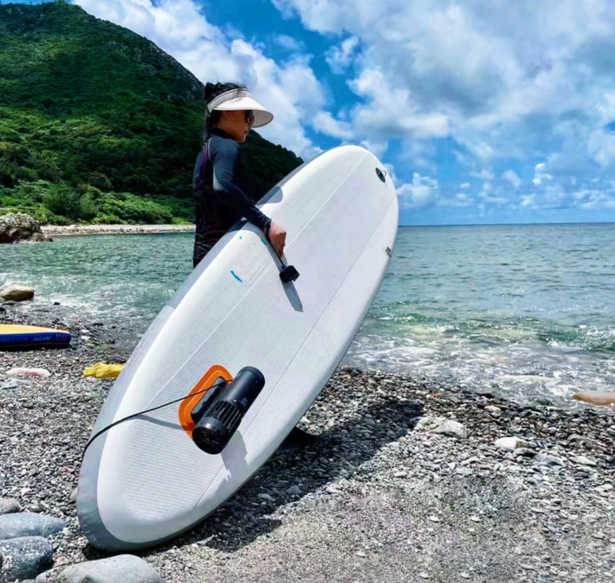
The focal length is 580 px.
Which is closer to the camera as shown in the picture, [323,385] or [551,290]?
[323,385]

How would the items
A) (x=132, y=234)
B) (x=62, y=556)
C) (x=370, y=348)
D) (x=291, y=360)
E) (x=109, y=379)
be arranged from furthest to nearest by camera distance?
(x=132, y=234)
(x=370, y=348)
(x=109, y=379)
(x=291, y=360)
(x=62, y=556)

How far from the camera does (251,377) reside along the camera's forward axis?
9.73 ft

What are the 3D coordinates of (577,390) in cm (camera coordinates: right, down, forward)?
(274, 100, 588)

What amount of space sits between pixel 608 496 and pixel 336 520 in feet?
5.37

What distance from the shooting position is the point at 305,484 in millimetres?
3289

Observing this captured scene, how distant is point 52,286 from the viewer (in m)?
14.6

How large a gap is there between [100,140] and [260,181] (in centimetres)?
6828

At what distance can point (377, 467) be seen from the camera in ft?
11.7

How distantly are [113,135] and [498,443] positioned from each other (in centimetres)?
7264

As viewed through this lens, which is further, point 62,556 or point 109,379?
point 109,379

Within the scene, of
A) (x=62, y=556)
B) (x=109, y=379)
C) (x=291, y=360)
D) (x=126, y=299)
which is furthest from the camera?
(x=126, y=299)

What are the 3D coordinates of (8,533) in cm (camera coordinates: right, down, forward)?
(-125, 101, 242)

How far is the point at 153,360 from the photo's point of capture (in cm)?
290

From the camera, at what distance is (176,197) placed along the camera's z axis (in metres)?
61.7

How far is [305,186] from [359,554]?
2556 mm

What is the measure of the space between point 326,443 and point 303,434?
0.17 meters

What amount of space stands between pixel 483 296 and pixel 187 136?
63614 millimetres

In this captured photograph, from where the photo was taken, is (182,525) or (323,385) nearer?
(182,525)

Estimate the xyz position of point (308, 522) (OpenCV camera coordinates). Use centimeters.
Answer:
(0, 114, 286)

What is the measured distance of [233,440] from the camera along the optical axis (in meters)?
2.98

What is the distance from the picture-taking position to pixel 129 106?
258 feet

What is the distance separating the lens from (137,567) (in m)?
2.20
